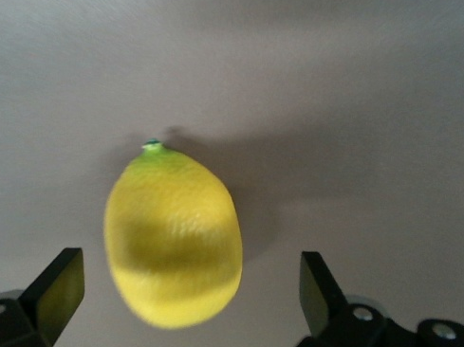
Query: What is the distance between the camera and the lemon at column 174, row 238 in cm? Round it.
Result: 15
Query: how to center the jaws on the lemon at column 174, row 238? left or right, up or down, how much
Answer in cm. Round it.
Result: left 1, up 2
